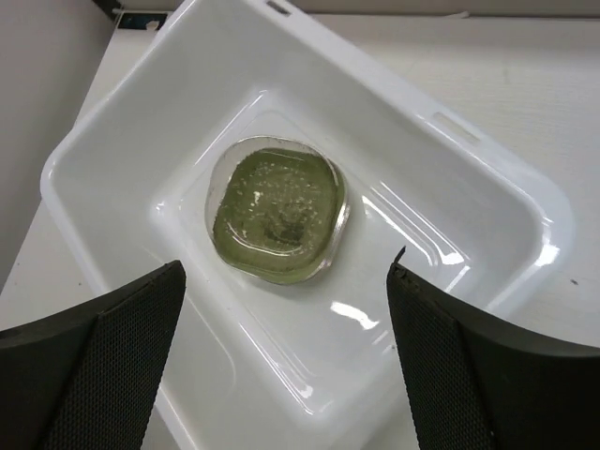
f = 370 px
- Need depth of the spot at pixel (132,189) from the camera. In cm, please.
- ~48.8 cm
- Find the distance between the spot at pixel (292,253) and the camera. In cm, please.
- ~37.8 cm
- Is the spot at pixel (490,88) further away from the camera than the spot at pixel (109,431)?
- yes
- How far does the spot at pixel (403,66) lie from the point of view of this shot? In cm, please.
- ~44.2 cm
- How far away does the spot at pixel (427,38) sit from the point where this was shot? In cm, please.
- ~43.9 cm
- How far is the spot at pixel (109,431) located from the spot at pixel (427,38)? In cm, please.
- ~49.1 cm
- In this picture, how far from the camera is the spot at pixel (240,216)? In cm, please.
- ~40.5 cm
